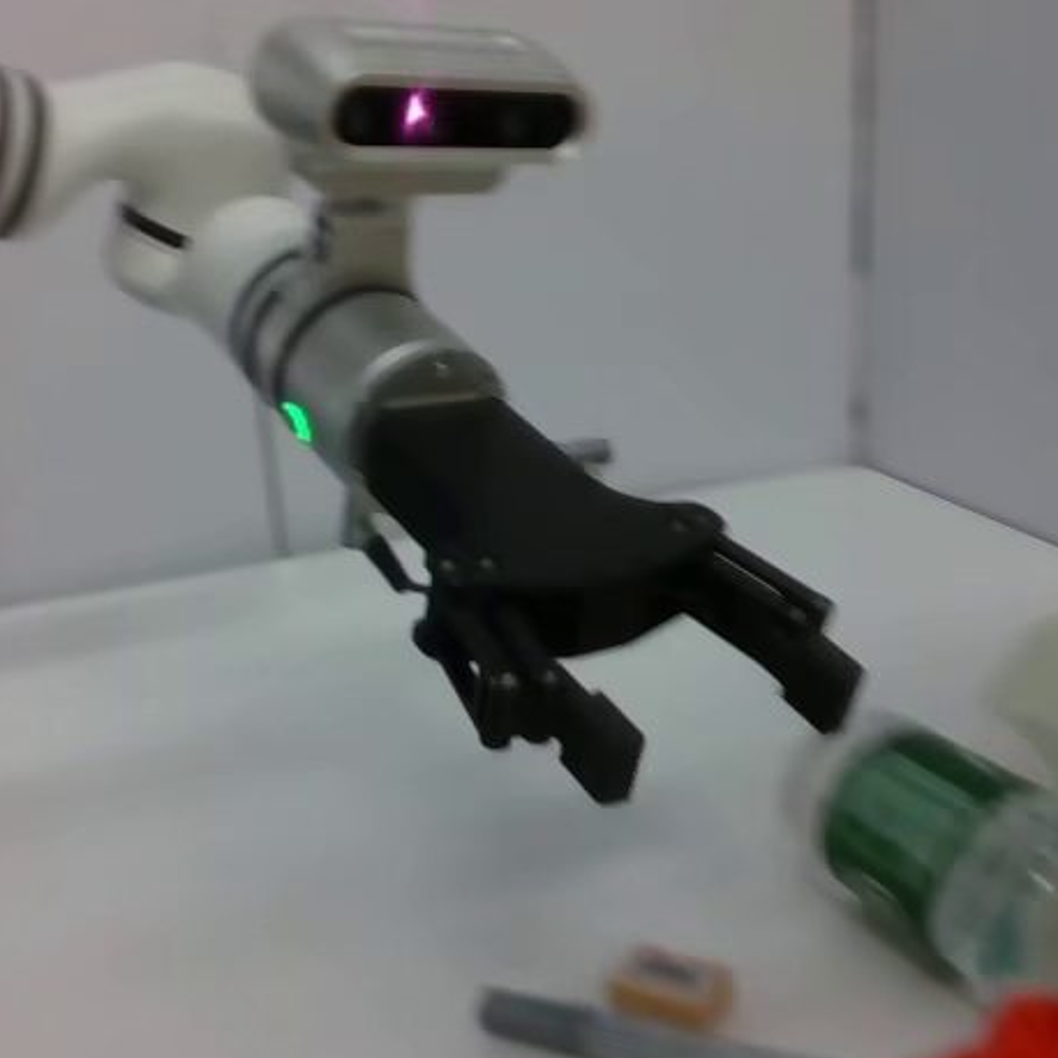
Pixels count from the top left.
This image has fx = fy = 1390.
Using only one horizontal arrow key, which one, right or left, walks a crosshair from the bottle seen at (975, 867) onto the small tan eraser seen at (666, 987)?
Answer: left
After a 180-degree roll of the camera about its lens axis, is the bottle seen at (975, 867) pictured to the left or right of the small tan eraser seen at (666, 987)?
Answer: left
